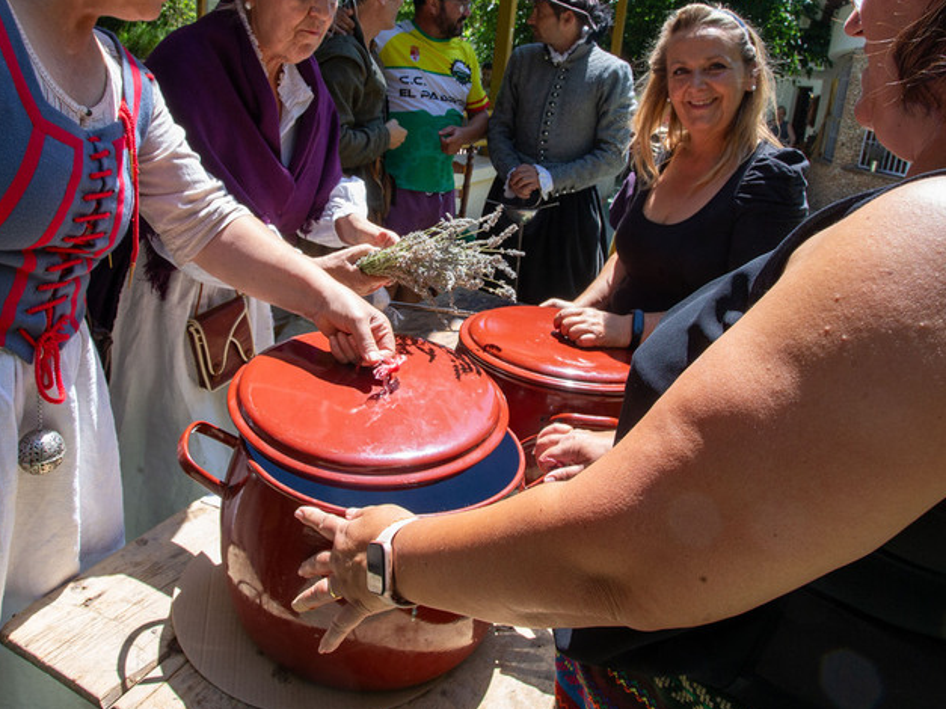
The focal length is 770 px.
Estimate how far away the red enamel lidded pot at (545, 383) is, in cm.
162.2
